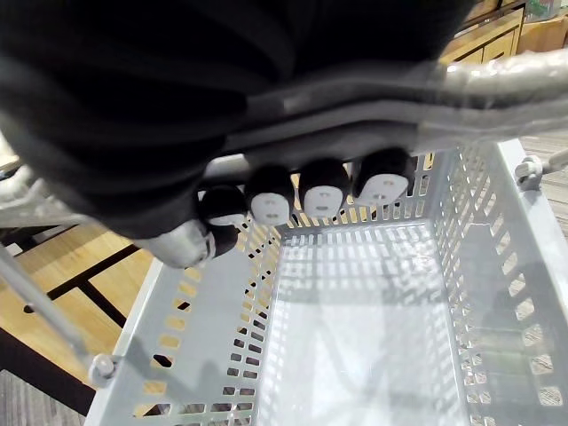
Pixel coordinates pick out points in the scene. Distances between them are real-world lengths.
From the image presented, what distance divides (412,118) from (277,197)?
44mm

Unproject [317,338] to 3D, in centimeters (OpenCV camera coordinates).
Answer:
(5.2, 14.6, 34.0)

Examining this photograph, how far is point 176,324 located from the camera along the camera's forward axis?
211 mm

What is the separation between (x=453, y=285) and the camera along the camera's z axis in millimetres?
281

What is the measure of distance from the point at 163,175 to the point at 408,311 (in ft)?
1.114

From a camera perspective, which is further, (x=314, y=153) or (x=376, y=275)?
(x=376, y=275)

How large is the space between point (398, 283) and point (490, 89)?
1.040 feet

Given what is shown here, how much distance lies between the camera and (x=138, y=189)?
0.066 metres

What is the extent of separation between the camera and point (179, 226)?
3.36 inches

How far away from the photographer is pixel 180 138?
6.0 centimetres

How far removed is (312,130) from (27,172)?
0.377ft

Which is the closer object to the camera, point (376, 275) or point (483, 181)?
point (483, 181)

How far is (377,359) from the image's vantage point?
12.04 inches

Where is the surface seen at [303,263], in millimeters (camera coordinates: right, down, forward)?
(41, 60, 399)

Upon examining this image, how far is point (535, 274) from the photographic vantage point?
0.127 meters

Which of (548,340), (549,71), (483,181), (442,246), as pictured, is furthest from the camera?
(442,246)

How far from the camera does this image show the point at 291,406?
12.04 inches
